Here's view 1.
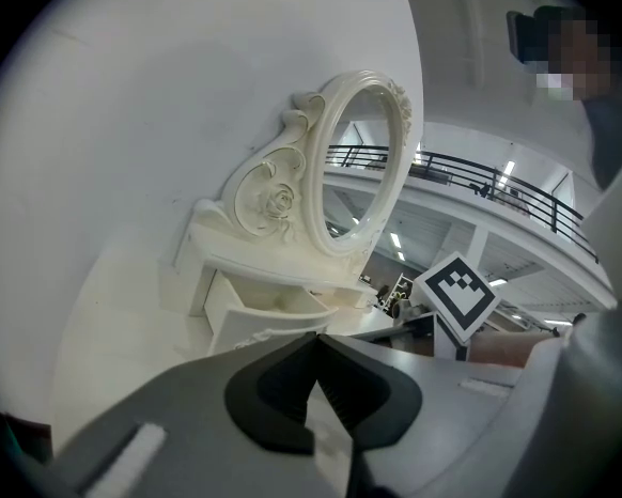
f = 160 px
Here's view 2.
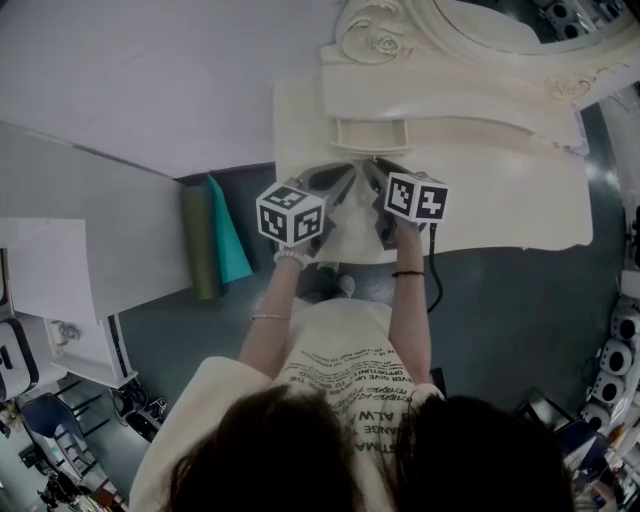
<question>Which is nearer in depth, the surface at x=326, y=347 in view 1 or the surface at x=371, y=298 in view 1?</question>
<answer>That would be the surface at x=326, y=347 in view 1.</answer>
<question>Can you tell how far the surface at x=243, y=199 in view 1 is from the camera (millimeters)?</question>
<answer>It's roughly 258 millimeters from the lens.</answer>
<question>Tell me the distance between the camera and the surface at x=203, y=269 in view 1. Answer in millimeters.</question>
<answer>156 millimeters.</answer>
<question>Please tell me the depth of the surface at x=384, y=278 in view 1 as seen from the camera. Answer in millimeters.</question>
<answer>That's 5640 millimeters.</answer>
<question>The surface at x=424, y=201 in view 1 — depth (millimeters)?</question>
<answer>Roughly 2430 millimeters from the viewpoint.</answer>
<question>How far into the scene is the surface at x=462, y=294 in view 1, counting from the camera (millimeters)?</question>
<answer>About 98 millimeters.</answer>
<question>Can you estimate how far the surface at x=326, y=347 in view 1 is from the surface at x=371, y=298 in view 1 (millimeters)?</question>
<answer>Just about 681 millimeters.</answer>
